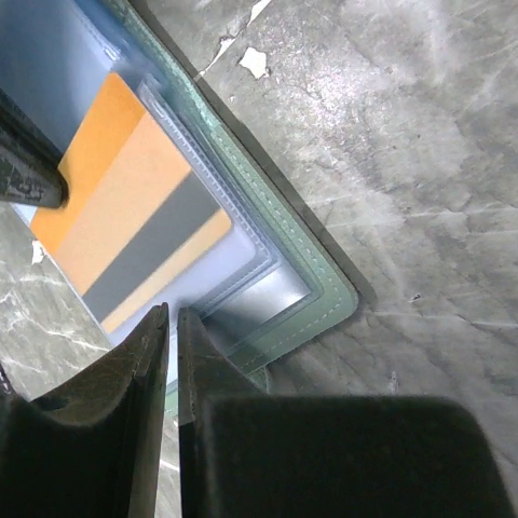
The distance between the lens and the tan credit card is 14.7 centimeters.
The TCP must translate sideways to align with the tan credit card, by 0.9 centimeters to the left.
